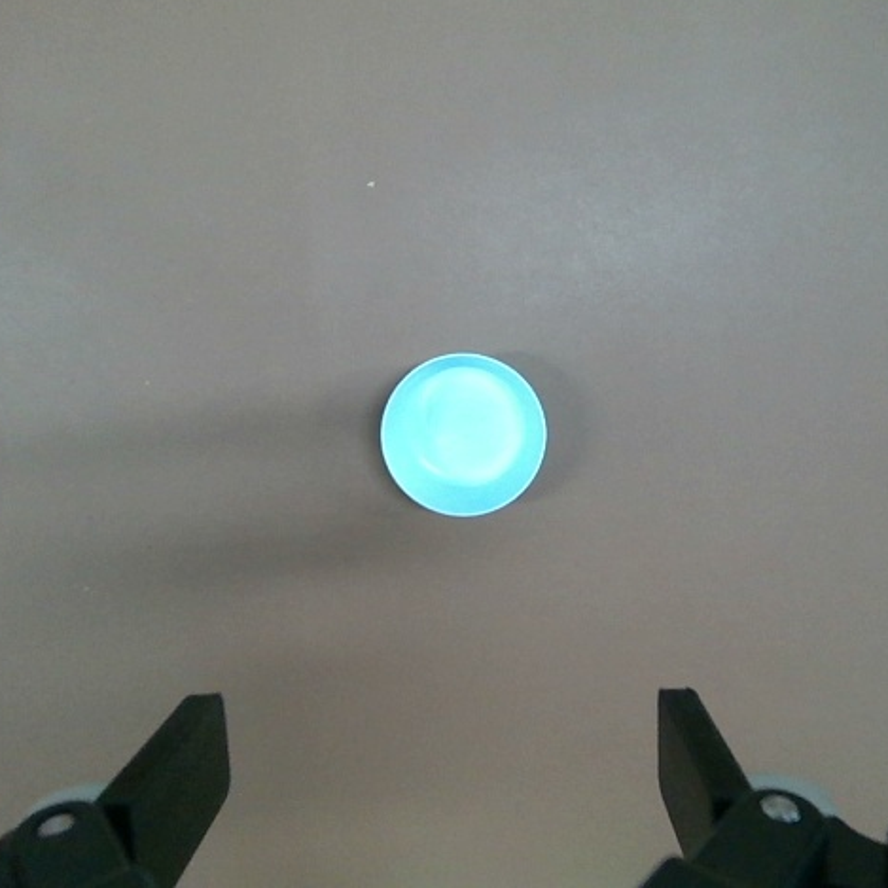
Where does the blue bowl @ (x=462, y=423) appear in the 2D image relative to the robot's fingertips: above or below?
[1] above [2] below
[1]
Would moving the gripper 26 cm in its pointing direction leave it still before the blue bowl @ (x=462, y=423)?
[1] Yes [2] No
[1]
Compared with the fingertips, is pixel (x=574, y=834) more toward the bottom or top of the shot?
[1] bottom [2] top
[1]
